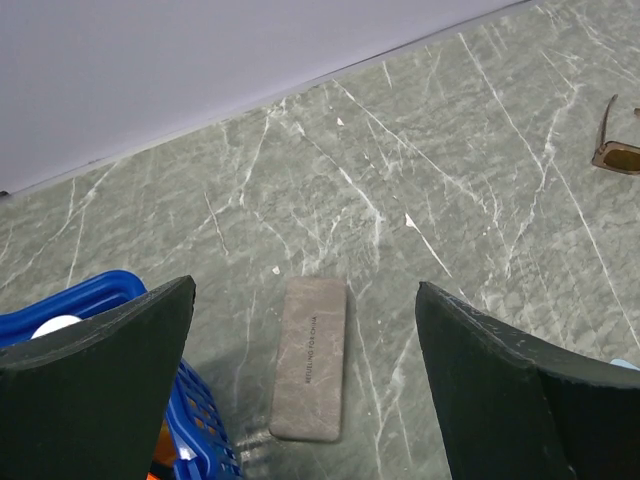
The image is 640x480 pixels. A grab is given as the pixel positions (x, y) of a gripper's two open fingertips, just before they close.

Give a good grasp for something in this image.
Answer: [[271, 354], [354, 359]]

